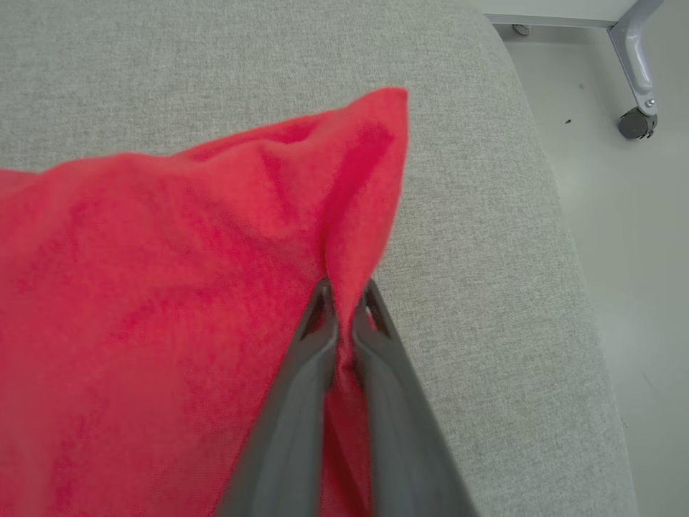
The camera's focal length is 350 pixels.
[request] is the camera less than 20 centimetres away from the spot at column 342, row 65
[reply] Yes.
[request] Tell me the distance from the viewpoint to the spot at column 217, row 26.
[reply] Roughly 15.5 centimetres.
[request] Range to the spot at column 206, row 24?
[reply] Roughly 15.4 centimetres.
[request] depth of the spot at column 169, row 82
[reply] Roughly 14.3 centimetres.
[request] Depth reading at the spot at column 278, row 77?
[reply] Roughly 15.3 centimetres.
